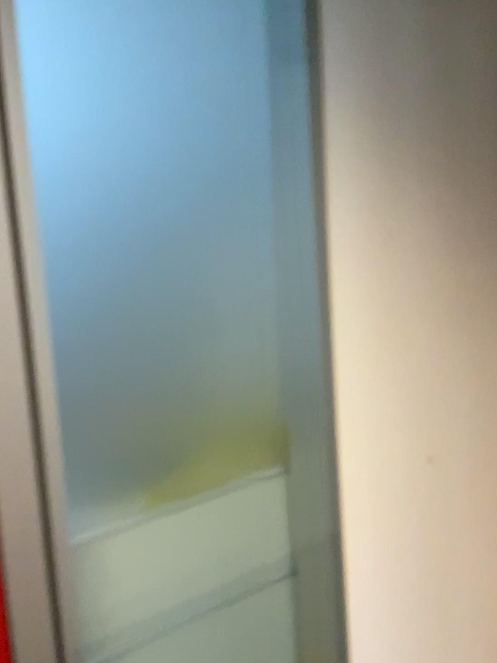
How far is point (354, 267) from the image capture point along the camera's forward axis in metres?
1.12

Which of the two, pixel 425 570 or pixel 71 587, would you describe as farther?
pixel 425 570

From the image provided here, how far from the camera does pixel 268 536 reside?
118 centimetres

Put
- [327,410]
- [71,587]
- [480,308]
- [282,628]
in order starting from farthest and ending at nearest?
[480,308], [282,628], [327,410], [71,587]

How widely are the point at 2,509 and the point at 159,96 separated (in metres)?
0.58

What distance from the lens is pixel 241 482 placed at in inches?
45.4

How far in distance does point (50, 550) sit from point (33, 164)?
0.45 meters

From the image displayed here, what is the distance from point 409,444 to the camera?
1.23 m

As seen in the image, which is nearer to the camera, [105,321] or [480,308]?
[105,321]

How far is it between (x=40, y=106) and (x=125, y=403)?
397mm

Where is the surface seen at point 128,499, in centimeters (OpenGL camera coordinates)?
(-17, -24, -104)

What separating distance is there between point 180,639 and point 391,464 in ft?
1.41

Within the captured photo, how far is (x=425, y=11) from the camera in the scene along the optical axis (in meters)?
1.18

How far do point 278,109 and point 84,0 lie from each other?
32cm

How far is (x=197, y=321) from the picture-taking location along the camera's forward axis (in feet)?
3.52

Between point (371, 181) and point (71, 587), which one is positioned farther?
point (371, 181)

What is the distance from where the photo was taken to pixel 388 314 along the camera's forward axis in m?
1.17

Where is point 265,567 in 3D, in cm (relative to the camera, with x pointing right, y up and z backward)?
(3, -38, -117)

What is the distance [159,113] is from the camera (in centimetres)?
102

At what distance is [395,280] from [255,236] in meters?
0.24

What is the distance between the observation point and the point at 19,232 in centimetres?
79

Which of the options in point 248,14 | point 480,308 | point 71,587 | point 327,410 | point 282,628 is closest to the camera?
point 71,587

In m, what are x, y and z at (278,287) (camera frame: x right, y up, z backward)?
(0.05, 0.07, -1.14)
